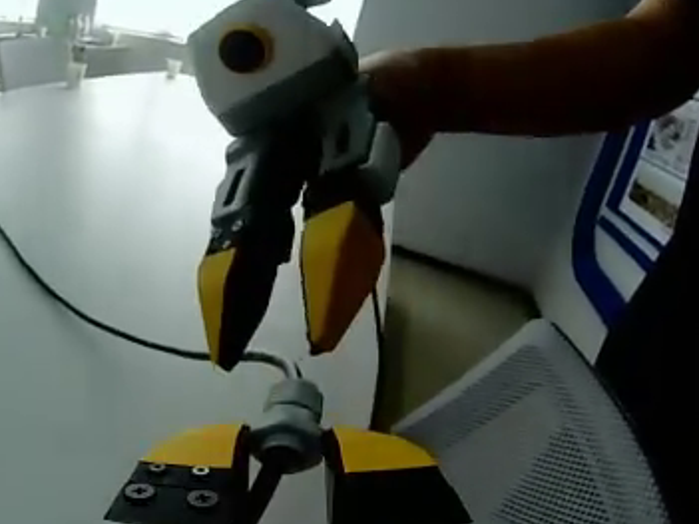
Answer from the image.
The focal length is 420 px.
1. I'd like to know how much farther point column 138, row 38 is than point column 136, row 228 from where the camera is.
That's about 1.87 m.
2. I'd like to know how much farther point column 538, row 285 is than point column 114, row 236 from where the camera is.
That's about 2.03 m.
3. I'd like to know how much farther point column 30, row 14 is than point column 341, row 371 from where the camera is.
That's about 1.93 m.
